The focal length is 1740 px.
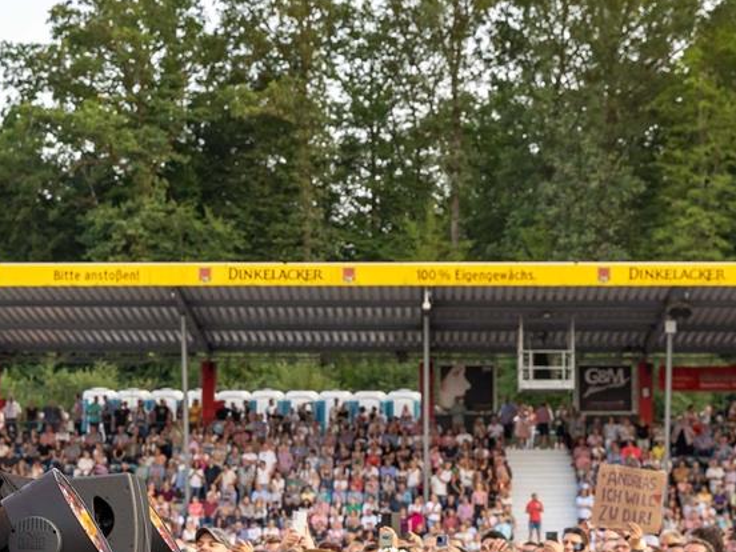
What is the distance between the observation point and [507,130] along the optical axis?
197 feet

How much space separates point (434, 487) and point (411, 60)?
105ft

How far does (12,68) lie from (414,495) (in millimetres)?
34483

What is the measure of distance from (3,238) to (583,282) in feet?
112

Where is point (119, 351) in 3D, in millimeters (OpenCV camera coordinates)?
(-4983, 1510, 34763)

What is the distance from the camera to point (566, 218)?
186 feet

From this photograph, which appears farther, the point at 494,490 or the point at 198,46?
the point at 198,46

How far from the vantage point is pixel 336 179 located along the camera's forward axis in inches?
2357

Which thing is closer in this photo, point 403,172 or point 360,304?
point 360,304

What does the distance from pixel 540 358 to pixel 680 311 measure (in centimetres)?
343

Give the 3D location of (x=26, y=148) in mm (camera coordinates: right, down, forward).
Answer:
(-11292, -4207, 57203)

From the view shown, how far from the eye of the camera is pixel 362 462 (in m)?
31.4

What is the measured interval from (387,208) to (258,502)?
32.2m

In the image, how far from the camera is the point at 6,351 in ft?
114

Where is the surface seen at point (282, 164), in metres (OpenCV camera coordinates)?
(-2.92, -3.77, 59.05)

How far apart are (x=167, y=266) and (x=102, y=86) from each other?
102ft

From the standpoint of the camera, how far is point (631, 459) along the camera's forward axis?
1189 inches

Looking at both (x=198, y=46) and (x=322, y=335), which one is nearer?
(x=322, y=335)

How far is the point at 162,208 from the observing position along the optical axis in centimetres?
5587

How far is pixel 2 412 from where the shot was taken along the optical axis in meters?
34.2

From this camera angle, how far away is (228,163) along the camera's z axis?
2344 inches
